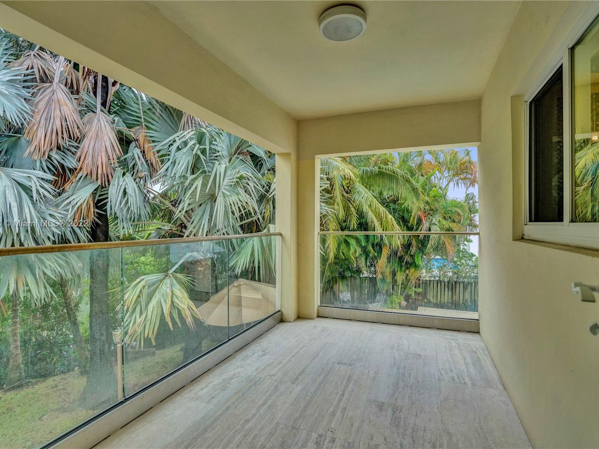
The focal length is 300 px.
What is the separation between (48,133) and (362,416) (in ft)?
16.4

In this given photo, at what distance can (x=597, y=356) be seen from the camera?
1022 millimetres

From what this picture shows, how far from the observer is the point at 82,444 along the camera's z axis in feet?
5.19

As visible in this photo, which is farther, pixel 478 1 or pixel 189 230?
pixel 189 230

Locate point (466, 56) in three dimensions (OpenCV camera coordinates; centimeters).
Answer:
(134, -136, 246)

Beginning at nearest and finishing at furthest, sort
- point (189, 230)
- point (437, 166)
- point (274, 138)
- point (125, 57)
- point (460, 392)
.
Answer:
point (125, 57)
point (460, 392)
point (274, 138)
point (189, 230)
point (437, 166)

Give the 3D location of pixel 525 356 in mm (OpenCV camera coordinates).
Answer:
(1321, 771, 1800)

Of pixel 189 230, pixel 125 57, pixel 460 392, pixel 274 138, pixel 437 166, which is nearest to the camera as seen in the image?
pixel 125 57

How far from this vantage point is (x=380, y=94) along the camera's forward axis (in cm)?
318

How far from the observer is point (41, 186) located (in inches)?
148

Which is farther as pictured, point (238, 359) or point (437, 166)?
point (437, 166)

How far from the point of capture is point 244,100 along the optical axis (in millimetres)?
2829

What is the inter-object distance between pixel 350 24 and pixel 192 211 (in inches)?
154

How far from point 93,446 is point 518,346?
258 centimetres

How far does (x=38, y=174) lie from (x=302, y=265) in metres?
3.60

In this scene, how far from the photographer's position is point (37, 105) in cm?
393

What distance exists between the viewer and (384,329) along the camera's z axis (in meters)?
3.59

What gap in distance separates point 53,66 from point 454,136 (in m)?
5.44

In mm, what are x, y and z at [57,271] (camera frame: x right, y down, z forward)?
(-1260, 246, 1531)

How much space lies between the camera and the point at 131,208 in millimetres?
4583

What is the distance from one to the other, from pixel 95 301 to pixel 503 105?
308cm

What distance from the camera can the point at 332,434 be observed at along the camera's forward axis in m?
1.75

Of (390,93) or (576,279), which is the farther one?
(390,93)
